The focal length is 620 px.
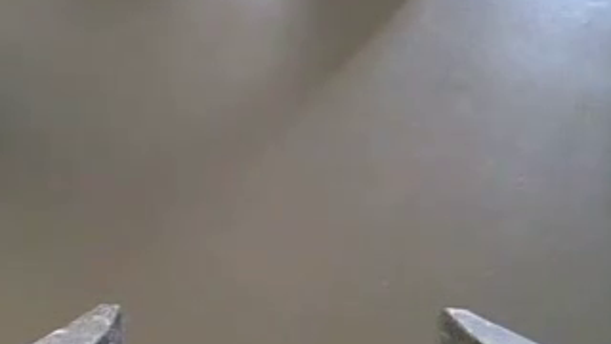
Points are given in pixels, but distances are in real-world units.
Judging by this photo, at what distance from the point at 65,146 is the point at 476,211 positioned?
18.8 cm

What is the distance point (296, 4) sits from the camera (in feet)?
1.092

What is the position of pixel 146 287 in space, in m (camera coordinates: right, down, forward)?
(-0.067, 0.048, 0.250)

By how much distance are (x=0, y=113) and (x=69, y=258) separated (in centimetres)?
9.1

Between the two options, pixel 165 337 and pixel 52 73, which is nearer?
pixel 165 337

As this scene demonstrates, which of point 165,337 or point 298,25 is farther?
point 298,25

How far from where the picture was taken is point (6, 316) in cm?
24.0

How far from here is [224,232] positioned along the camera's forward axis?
265mm

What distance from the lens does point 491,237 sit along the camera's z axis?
0.269 m

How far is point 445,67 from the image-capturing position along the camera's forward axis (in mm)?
314

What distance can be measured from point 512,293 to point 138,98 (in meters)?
0.189

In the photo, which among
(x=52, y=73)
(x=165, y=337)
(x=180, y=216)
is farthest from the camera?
(x=52, y=73)

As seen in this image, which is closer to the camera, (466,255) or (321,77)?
(466,255)

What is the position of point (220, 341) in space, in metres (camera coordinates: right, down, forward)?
(-0.034, 0.068, 0.241)

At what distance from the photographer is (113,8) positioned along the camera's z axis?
32.9 centimetres

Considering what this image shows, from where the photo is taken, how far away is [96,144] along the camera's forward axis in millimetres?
286

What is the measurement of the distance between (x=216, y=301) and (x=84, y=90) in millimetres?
130

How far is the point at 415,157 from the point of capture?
0.945 feet

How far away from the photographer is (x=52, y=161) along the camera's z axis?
28.0cm

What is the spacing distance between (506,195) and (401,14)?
0.359ft

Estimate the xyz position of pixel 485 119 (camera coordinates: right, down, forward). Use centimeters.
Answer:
(8.0, -2.3, 29.9)

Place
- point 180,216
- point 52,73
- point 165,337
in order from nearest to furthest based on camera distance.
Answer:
point 165,337 < point 180,216 < point 52,73

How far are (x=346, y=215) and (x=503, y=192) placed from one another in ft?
0.222
